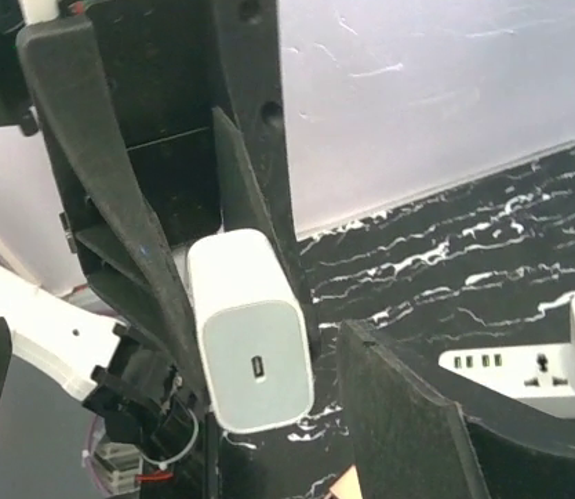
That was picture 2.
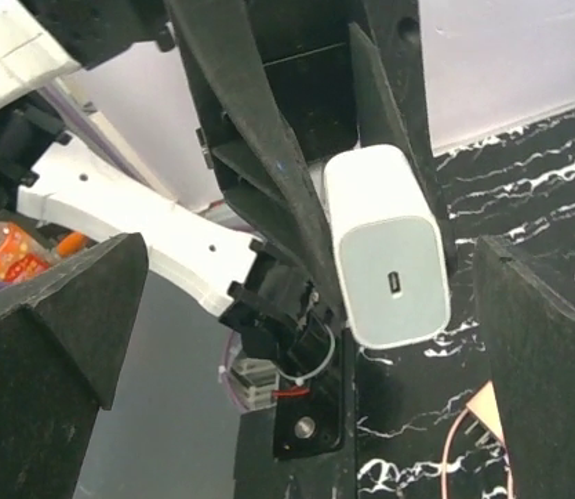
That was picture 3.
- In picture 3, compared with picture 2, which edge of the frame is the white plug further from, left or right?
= left
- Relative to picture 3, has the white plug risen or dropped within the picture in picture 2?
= dropped
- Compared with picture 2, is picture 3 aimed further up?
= no
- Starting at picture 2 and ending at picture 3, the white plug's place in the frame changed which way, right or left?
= right
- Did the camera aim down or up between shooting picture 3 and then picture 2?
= up
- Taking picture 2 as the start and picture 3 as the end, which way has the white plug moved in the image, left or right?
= right
